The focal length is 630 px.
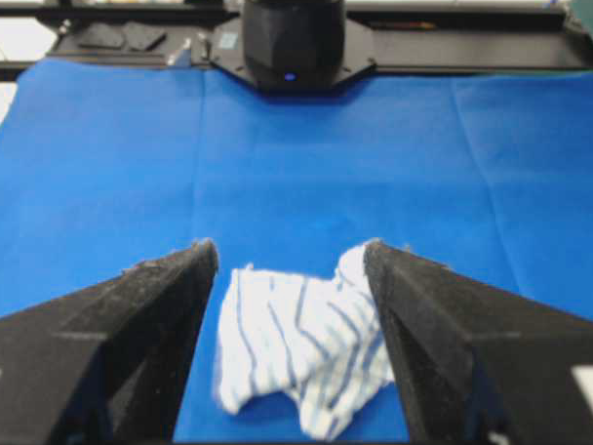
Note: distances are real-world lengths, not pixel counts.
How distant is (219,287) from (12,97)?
1.389ft

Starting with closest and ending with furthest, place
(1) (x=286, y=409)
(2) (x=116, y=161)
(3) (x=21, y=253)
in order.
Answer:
(1) (x=286, y=409)
(3) (x=21, y=253)
(2) (x=116, y=161)

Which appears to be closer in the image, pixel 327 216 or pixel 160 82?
pixel 327 216

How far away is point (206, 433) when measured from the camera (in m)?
0.422

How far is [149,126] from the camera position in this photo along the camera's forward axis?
2.236 ft

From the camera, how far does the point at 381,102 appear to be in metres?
0.721

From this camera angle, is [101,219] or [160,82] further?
[160,82]

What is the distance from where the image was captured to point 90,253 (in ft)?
1.790

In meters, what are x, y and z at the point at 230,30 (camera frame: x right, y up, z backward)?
(-0.084, 0.244, -0.809)

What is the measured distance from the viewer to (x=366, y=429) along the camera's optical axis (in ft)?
1.383

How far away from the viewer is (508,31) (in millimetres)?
882

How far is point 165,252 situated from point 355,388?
0.213 m

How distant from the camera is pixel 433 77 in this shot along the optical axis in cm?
76.2

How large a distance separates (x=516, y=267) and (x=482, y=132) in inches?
7.85

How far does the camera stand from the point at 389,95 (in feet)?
2.405

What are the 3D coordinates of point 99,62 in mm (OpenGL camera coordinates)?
(-242, 197, -784)

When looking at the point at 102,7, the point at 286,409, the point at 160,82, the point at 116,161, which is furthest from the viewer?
the point at 102,7

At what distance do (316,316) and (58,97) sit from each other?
0.450 meters

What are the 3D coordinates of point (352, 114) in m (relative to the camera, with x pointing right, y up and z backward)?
(0.062, 0.119, -0.703)

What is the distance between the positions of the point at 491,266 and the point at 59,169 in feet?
1.379

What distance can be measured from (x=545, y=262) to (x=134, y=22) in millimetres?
631

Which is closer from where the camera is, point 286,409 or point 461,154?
point 286,409

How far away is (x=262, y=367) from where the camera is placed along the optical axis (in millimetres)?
428
